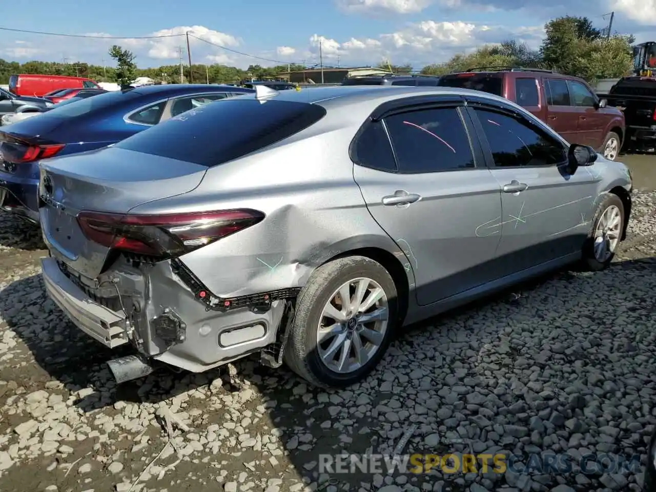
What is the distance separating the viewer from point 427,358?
3447 millimetres

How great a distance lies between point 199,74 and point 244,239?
2683 inches

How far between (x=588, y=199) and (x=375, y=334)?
251 cm

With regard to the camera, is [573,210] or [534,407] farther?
[573,210]

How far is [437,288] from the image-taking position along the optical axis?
11.3ft

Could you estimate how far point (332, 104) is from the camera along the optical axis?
10.2 feet

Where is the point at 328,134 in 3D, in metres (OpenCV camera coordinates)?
(0.00, -0.61, 2.91)

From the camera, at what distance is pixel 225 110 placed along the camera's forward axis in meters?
3.38

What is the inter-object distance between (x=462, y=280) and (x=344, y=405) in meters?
1.22

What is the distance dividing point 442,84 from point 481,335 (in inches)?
273

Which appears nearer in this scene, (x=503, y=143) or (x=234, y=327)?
(x=234, y=327)

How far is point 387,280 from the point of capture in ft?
10.2

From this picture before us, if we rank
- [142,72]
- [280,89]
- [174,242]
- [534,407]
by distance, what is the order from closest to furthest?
[174,242] < [534,407] < [280,89] < [142,72]

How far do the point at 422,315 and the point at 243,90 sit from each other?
14.8 feet

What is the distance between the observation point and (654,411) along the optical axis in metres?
2.86

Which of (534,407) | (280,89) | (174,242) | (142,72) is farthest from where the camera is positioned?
(142,72)

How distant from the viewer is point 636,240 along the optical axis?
6.05m

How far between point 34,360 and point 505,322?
3.26 meters

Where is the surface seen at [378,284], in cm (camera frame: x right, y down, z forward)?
(29, 22, 307)

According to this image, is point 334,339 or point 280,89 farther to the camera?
point 280,89

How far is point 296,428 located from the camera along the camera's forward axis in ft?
9.14

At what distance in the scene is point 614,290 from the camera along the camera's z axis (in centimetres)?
447

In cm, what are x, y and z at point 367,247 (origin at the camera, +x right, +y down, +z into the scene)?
(22, 1, 298)
